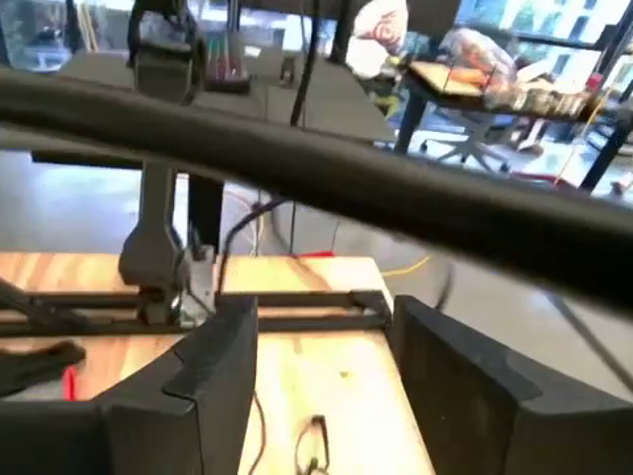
The distance between the lens and point (77,31) is 2.6 m.
The nearer to the camera, of point (263,52) and point (104,264), is point (104,264).
Relative to the camera, point (460,91) sits at a depth of 2.0 m.
The camera depth at point (272,374) is 0.6 m.
In the real scene, point (53,45) and point (77,31) are separated by 0.2 m, point to point.
Measured from the camera, point (605,334) is 2.1 m away.
From point (263,52) to point (605,334) it is 2.0 m.
In camera coordinates, point (53,45) has a depth of 2.7 m.
